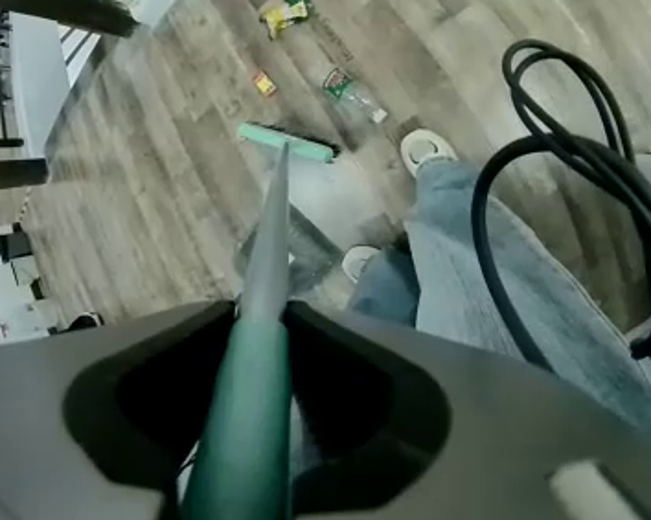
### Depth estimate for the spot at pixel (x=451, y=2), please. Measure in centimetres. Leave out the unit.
50.0

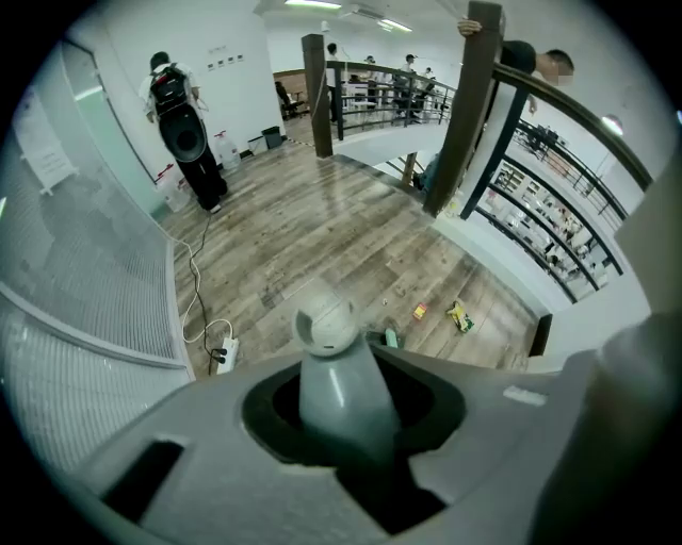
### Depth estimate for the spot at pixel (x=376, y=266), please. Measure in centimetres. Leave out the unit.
91.4

